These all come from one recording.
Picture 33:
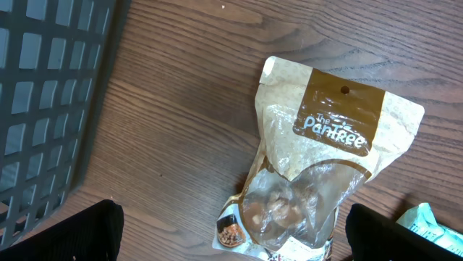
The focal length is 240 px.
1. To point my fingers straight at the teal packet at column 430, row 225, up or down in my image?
down
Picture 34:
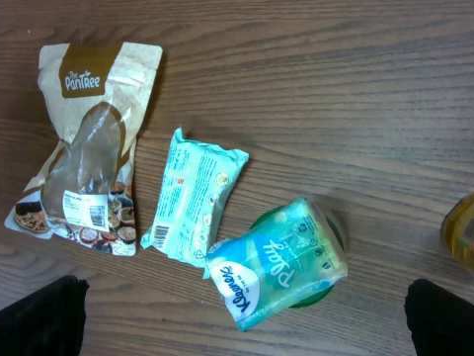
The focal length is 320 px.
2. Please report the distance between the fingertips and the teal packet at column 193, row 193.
212 mm
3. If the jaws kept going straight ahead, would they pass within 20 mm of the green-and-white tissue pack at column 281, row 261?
no
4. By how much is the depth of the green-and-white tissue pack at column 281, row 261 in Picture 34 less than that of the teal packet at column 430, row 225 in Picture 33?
40 mm
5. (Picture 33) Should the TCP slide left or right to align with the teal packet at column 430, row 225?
right
